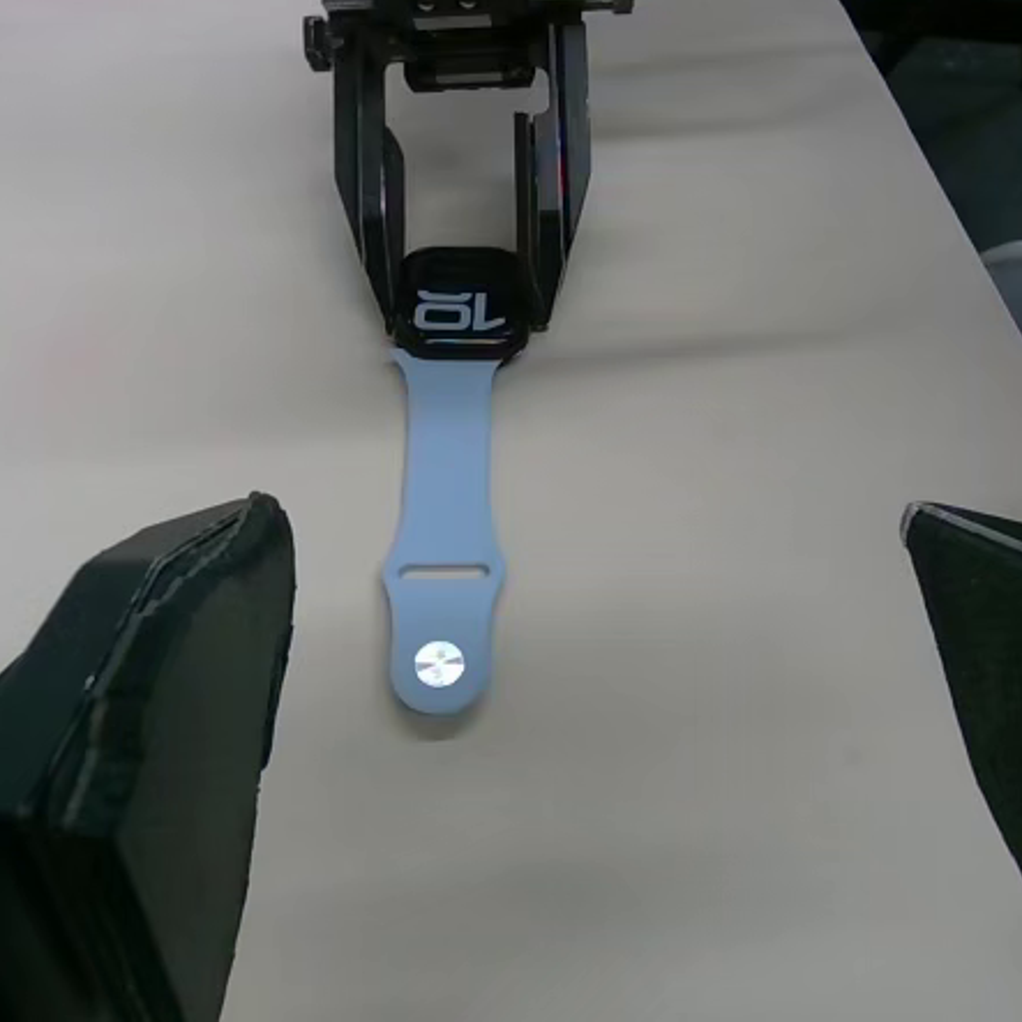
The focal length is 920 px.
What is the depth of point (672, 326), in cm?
24.0
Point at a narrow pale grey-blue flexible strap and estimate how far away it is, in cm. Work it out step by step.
Pixel: (444, 538)
Edges: (397, 532), (494, 537)
Apparent size = √((494 − 397)² + (537 − 532)²) = 97 px
Actual size ≈ 2.2 cm
Depth = focal length × actual size / apparent size = 920 × 2.2 / 97 = 20.9 cm
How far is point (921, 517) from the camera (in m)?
0.097
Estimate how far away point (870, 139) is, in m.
0.289
